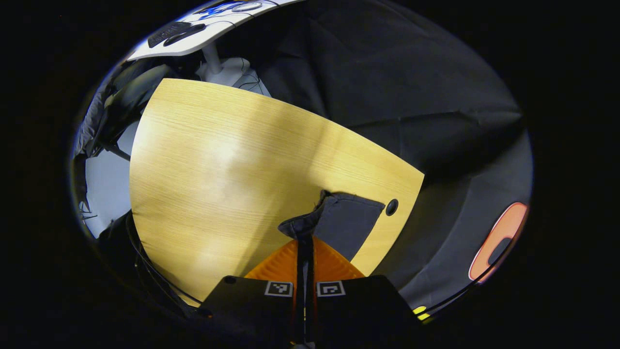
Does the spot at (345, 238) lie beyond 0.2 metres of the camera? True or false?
true
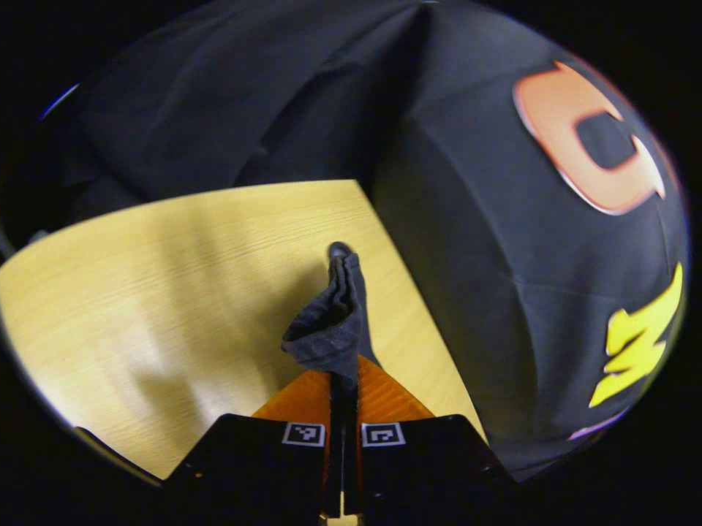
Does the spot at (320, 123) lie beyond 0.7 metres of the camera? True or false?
false
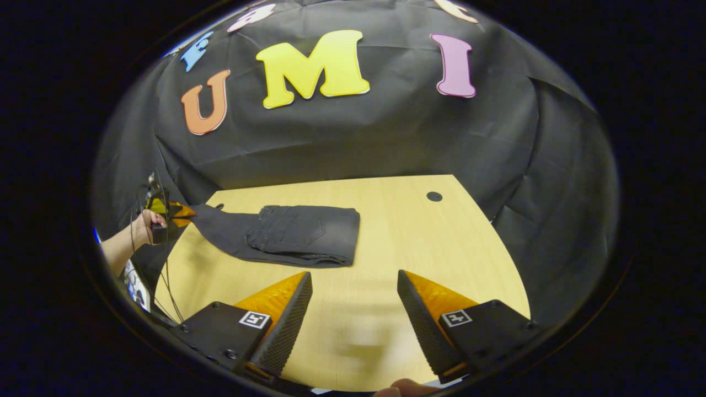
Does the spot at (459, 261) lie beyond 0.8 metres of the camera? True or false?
false
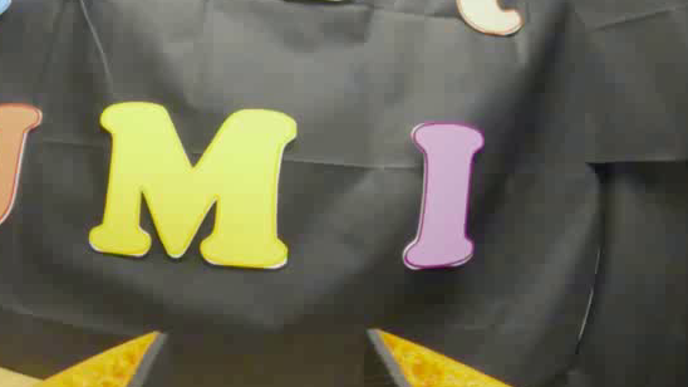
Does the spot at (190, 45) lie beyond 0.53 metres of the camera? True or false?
true
